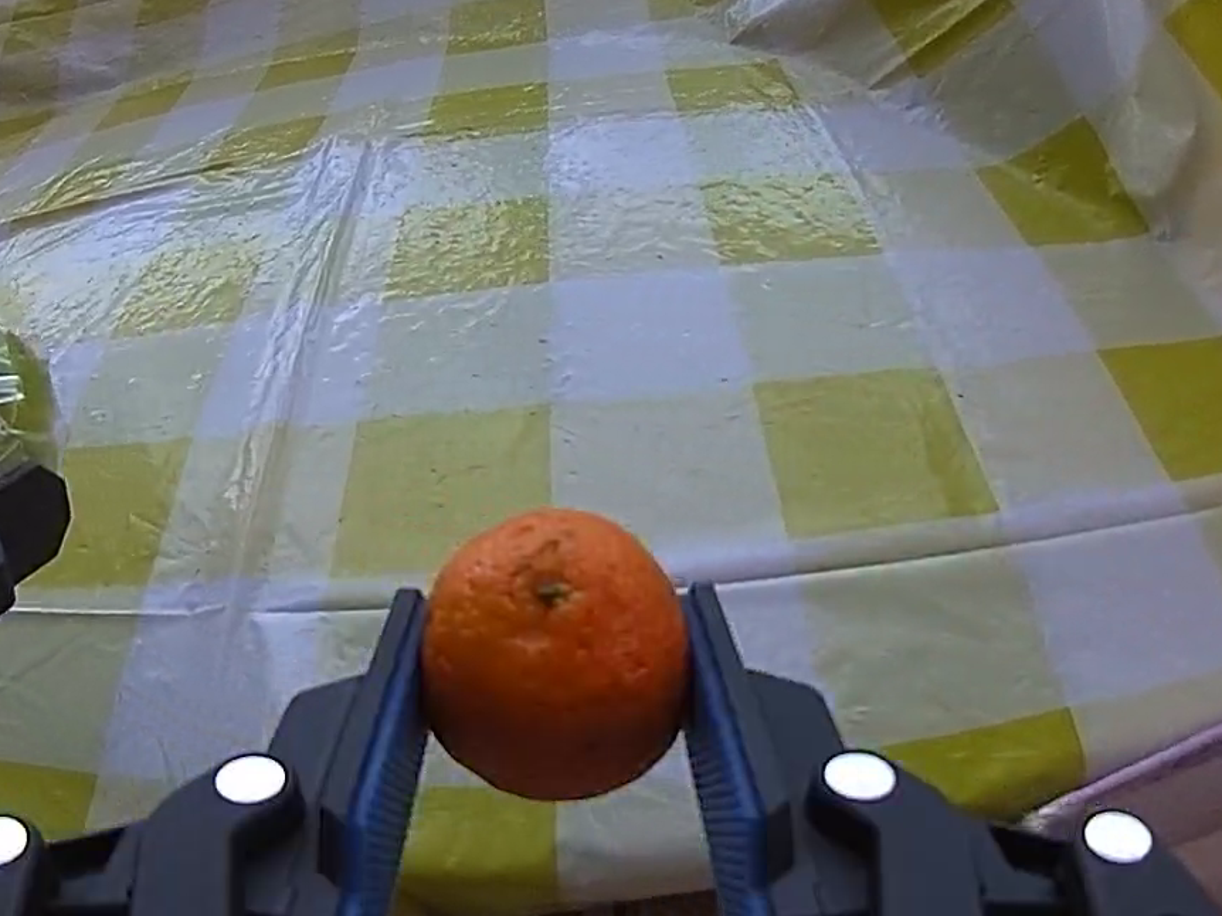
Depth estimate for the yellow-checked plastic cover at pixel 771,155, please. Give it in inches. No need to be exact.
13 inches

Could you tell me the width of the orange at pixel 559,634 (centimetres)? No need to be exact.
3 centimetres

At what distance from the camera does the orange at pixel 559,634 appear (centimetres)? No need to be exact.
10 centimetres

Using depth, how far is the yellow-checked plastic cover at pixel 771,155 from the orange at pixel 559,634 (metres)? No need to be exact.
0.28 metres

